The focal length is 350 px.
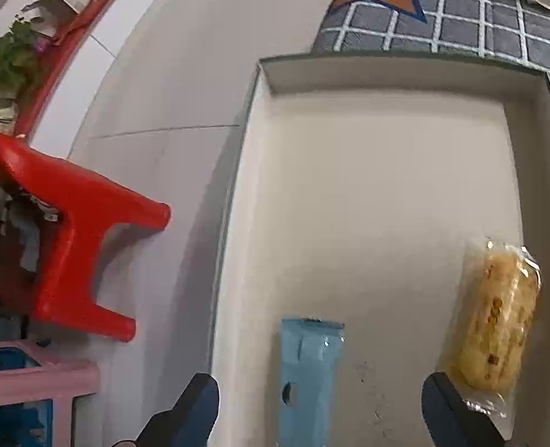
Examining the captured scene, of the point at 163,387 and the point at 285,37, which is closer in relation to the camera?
the point at 163,387

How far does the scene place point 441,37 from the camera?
240 millimetres

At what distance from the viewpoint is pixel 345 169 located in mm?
224

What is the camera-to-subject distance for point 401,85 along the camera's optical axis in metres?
0.229

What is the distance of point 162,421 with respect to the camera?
8.2 cm

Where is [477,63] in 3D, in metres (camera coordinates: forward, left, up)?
(0.191, -0.129, 0.116)

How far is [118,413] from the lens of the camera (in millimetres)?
827

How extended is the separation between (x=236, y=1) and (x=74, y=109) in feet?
2.400

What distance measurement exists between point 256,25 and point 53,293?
3.413 feet

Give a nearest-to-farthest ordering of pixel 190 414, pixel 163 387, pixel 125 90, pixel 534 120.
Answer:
pixel 190 414
pixel 534 120
pixel 163 387
pixel 125 90

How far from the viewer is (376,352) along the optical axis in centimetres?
18.0

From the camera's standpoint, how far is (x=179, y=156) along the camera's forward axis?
3.307ft

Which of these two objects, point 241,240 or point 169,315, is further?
point 169,315

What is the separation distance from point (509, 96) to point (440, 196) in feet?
0.336

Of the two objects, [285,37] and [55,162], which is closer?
[55,162]

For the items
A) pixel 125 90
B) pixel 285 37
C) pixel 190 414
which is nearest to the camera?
pixel 190 414

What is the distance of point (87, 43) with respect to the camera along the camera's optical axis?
3.569 feet

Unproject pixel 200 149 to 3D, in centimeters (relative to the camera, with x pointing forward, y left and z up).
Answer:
(98.9, 21.7, 21.7)

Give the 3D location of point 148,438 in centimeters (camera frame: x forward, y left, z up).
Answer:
(7.4, 3.5, -5.3)

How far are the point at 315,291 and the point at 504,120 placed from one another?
17.8 cm

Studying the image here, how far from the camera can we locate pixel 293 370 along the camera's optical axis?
178mm

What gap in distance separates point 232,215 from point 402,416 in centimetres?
15.3

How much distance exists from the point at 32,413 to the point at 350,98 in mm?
1186
